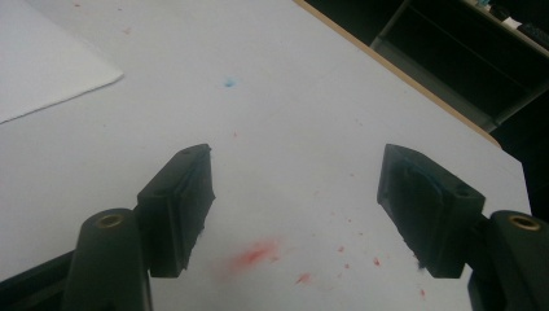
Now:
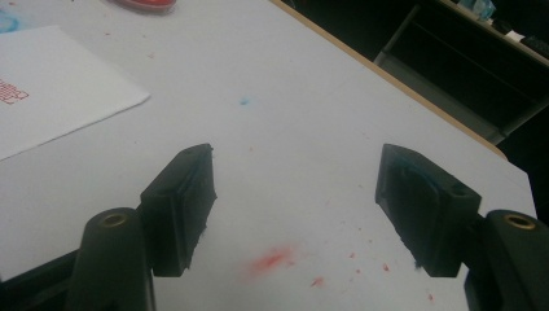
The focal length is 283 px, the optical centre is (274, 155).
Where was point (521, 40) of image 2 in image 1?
[518, 27]
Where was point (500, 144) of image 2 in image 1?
[493, 133]
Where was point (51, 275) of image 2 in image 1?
on the gripper
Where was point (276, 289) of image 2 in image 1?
[257, 287]
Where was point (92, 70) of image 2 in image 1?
[57, 45]
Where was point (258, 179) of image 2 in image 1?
[241, 167]
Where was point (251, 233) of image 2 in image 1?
[232, 226]
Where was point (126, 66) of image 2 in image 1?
[97, 42]
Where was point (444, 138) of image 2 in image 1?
[440, 125]
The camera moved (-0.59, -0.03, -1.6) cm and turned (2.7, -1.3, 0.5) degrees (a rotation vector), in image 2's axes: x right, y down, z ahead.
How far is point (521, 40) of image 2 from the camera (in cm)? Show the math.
In image 1: (518, 27)
Lens distortion: small
With the camera's turn undone = (518, 27) rotated by (-2.7, 1.3, -0.5) degrees = (523, 38)
Parallax in x = 523 − 521 = 2 px, too small to triangulate
Depth by eye ≈ 111.8 cm
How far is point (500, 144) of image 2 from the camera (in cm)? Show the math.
In image 1: (493, 133)
Lens distortion: small
With the camera's turn undone = (493, 133) rotated by (-2.7, 1.3, -0.5) degrees = (503, 144)
Parallax in x = 503 − 500 = 3 px, too small to triangulate
Depth by eye ≈ 145.6 cm
